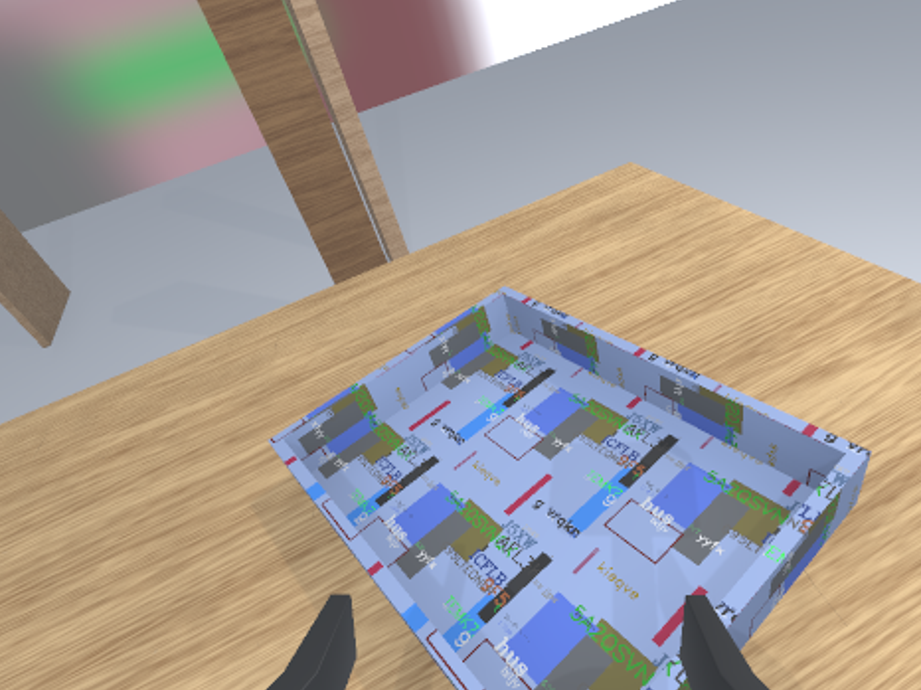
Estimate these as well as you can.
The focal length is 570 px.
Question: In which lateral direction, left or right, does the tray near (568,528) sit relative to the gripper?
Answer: right

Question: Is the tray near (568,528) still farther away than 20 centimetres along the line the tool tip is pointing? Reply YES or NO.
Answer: NO

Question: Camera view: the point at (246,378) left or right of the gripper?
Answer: left

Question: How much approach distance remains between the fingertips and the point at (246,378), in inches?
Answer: 9.8 inches

